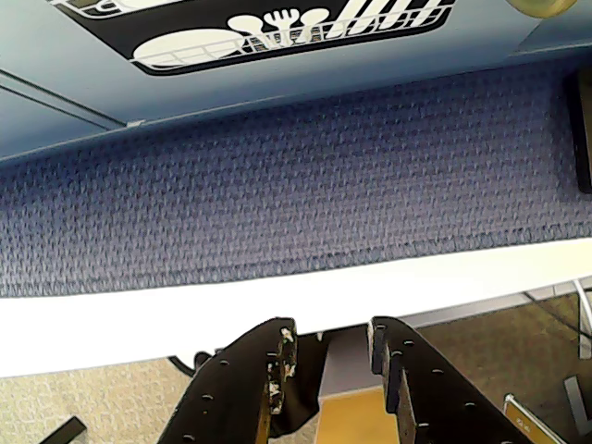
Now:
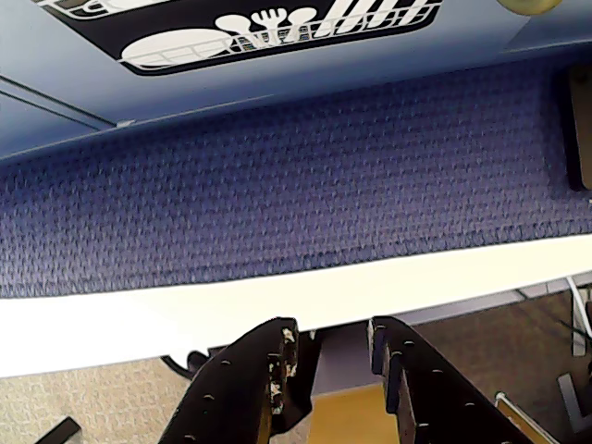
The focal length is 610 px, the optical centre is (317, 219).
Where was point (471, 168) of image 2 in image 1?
[480, 170]
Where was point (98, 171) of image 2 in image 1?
[107, 171]
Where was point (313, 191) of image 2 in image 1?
[322, 191]
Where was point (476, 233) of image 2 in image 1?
[486, 235]
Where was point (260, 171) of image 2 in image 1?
[270, 172]
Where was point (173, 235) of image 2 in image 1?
[182, 235]
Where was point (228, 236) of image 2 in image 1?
[237, 236]
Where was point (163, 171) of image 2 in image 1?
[172, 171]
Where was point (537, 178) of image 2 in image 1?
[547, 180]
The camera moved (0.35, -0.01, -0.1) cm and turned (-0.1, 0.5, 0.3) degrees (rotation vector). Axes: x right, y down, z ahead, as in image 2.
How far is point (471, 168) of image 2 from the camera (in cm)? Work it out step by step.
In image 1: (480, 170)
Lens distortion: small
Without the rotation = (480, 170) rotated by (0.1, -0.5, -0.3) degrees = (474, 168)
Disparity in x = 474 − 471 = 3 px, too small to triangulate
Depth ≈ 29.8 cm
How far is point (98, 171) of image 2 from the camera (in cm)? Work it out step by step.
In image 1: (107, 171)
Lens distortion: small
Without the rotation = (107, 171) rotated by (0.1, -0.5, -0.3) degrees = (101, 171)
Disparity in x = 101 − 98 = 3 px, too small to triangulate
Depth ≈ 30.3 cm
